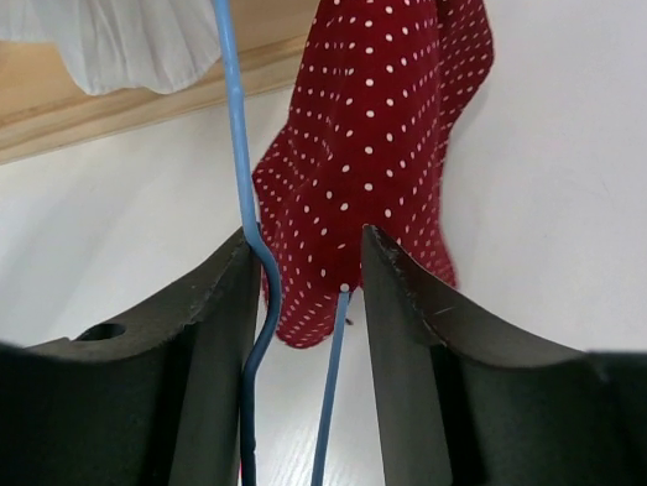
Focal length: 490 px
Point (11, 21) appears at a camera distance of 24.5 cm.
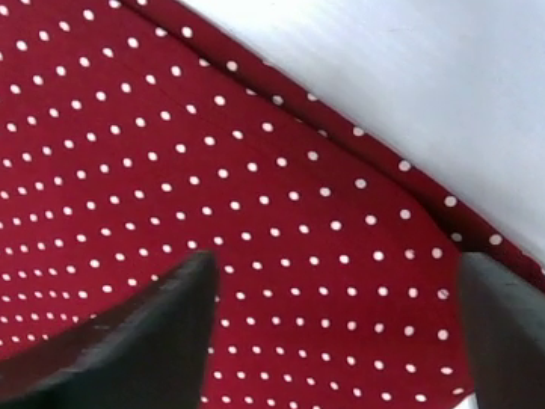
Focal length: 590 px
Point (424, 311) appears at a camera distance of 19.2 cm.
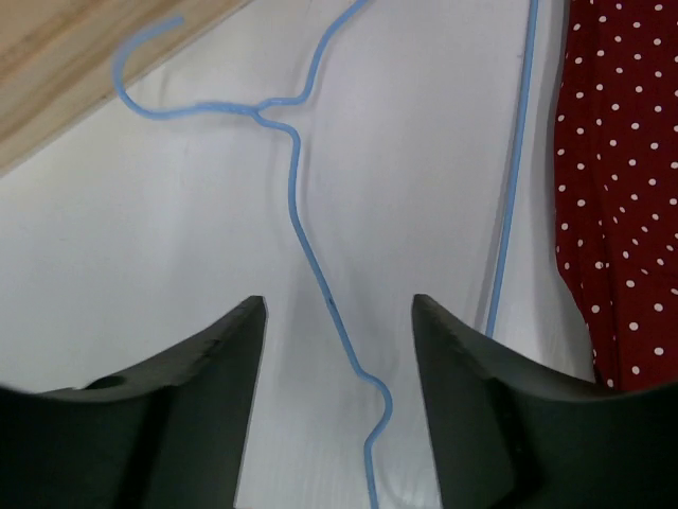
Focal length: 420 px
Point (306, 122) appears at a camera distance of 23.8 cm.
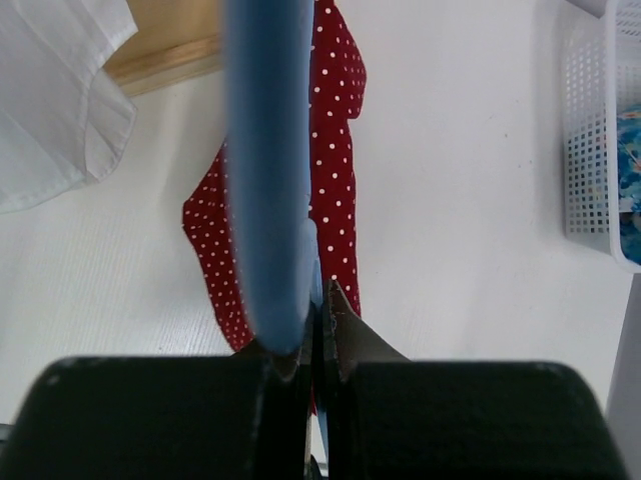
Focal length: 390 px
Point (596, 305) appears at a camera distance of 58.0 cm.
